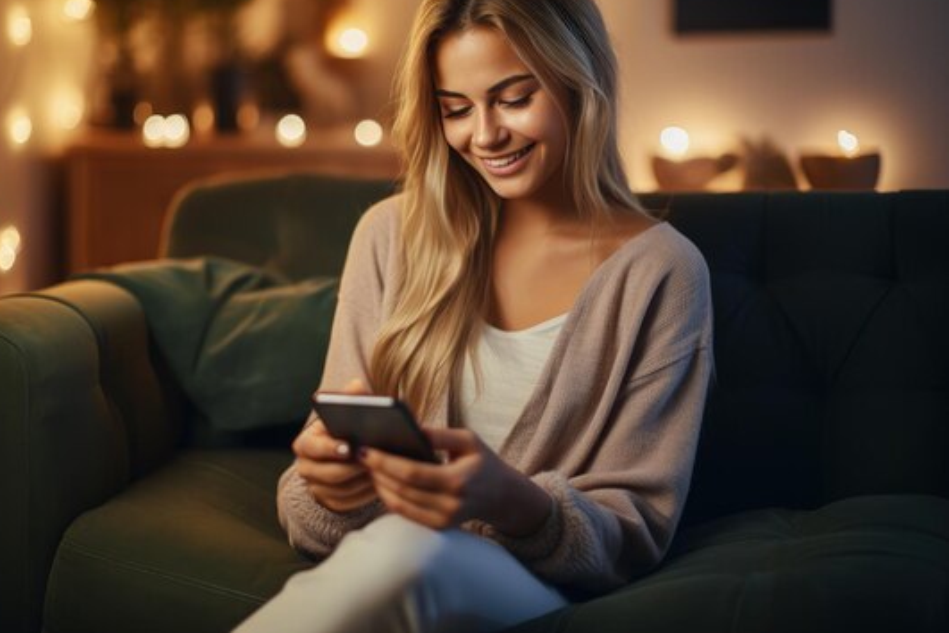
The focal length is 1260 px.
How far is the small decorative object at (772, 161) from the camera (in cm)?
389.1
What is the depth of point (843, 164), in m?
2.990
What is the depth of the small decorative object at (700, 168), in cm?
349.8
